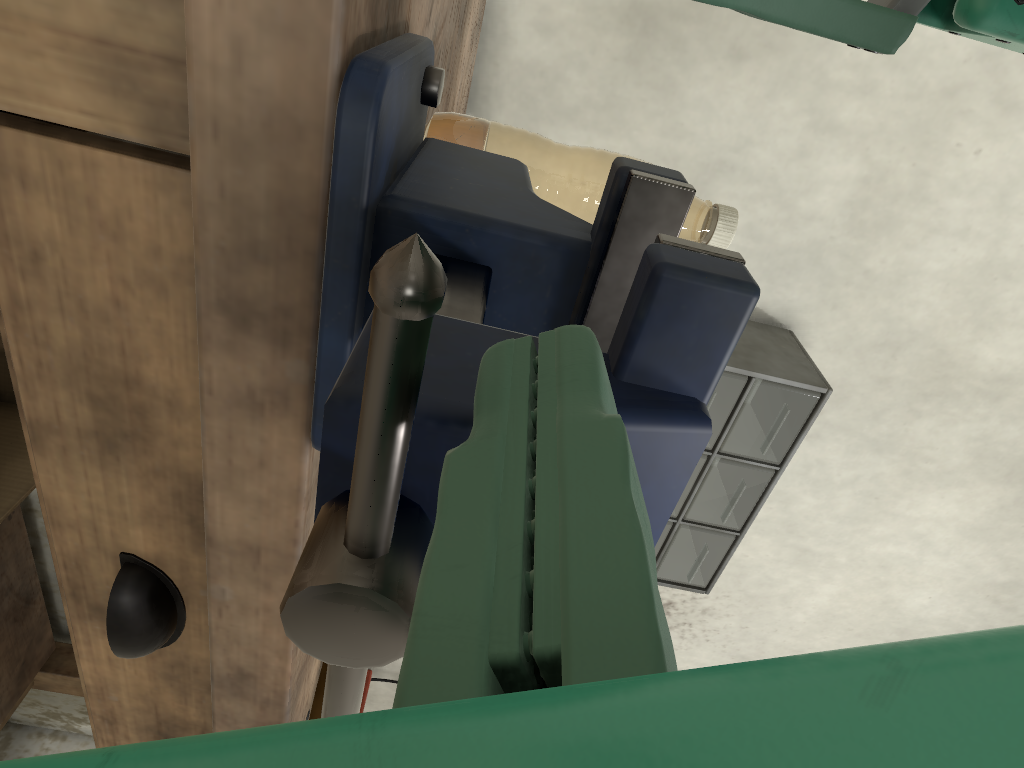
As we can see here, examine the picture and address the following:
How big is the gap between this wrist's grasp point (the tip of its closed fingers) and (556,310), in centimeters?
11.8

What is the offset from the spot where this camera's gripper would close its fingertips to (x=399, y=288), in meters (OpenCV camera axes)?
(-0.026, -0.003, -0.048)

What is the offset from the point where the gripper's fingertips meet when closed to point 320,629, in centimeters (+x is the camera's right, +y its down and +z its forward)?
(-4.8, 6.2, -1.2)

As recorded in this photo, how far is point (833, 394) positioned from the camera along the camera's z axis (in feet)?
3.25

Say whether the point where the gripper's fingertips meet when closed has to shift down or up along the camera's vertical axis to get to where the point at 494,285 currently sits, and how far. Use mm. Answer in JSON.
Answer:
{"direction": "up", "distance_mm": 28}

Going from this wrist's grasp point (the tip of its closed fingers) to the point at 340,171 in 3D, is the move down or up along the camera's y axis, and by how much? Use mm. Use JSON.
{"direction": "up", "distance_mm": 61}

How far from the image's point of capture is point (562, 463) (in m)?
0.09

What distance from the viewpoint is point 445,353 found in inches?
6.31

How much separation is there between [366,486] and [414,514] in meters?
0.03

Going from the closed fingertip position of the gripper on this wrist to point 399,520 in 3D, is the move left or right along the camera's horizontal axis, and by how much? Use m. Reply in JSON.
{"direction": "left", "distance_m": 0.034}

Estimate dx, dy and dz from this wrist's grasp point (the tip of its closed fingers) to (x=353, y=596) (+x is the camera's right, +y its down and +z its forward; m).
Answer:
(-0.040, 0.053, -0.018)

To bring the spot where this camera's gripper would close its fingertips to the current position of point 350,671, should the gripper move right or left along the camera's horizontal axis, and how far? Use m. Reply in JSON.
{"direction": "left", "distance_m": 0.047}

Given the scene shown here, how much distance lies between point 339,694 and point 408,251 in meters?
0.12

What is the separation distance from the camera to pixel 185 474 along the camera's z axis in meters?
0.38

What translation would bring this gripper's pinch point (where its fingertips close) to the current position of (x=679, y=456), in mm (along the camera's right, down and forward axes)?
(36, 30, 24)

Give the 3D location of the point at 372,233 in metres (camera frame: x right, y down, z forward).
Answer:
(-0.053, -0.058, 0.246)

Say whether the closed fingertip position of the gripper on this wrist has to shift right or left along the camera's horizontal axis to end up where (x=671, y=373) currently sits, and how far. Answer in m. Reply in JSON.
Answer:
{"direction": "right", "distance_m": 0.033}

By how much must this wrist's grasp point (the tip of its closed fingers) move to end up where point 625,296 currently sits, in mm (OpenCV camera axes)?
(35, -23, 102)

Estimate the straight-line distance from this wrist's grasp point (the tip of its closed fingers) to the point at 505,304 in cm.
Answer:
11.8
